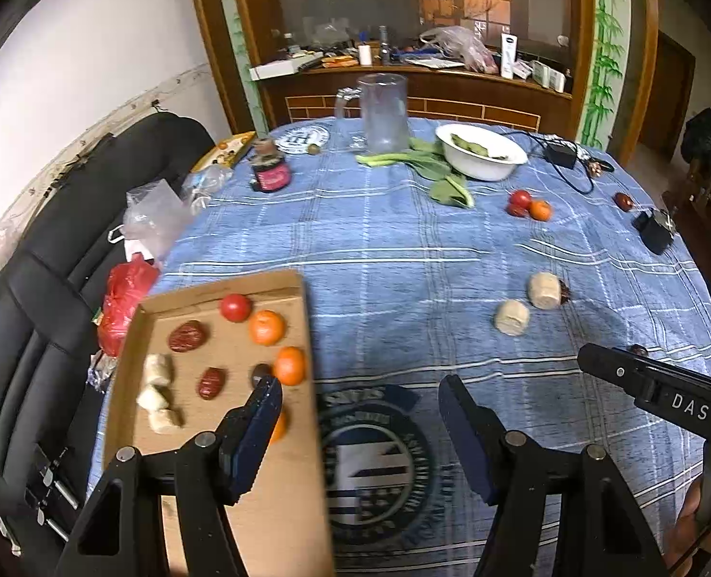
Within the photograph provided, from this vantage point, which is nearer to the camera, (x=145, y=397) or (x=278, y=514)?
(x=278, y=514)

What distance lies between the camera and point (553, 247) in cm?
31.0

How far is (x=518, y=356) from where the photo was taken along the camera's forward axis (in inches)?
9.45

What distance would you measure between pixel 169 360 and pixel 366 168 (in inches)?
15.96

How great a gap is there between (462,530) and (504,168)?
1.472 feet

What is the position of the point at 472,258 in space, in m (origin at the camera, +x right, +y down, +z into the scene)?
(0.133, -0.035, 0.315)

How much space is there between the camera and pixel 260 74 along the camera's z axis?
0.909 m

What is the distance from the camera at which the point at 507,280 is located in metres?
0.286

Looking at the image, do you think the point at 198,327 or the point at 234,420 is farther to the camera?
the point at 198,327

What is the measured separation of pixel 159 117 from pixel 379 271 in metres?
1.247

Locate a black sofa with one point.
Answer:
[40,285]

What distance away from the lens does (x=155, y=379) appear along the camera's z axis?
22.6 cm

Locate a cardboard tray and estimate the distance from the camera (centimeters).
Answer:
[285,506], 17.6 centimeters

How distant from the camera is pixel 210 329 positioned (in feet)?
0.943

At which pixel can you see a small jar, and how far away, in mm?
(269, 169), 423 mm

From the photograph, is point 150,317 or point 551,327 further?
point 150,317

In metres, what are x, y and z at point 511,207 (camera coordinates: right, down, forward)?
(0.216, -0.116, 0.358)

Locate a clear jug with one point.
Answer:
[381,113]

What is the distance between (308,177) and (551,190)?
0.409 metres

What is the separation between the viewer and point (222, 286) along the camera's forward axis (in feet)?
0.934

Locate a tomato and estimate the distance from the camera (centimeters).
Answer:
(235, 307), 27.7 centimeters

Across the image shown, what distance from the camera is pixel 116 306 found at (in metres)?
0.525
